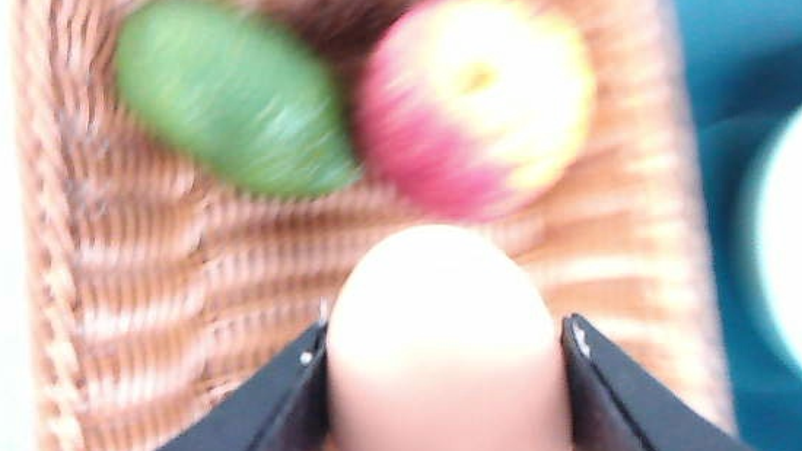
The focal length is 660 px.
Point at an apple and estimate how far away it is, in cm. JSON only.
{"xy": [473, 107], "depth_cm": 19.9}
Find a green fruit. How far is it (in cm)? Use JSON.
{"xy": [220, 83], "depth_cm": 20.6}
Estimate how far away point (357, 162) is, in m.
0.242
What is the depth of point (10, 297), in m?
0.249
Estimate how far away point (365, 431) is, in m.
0.104
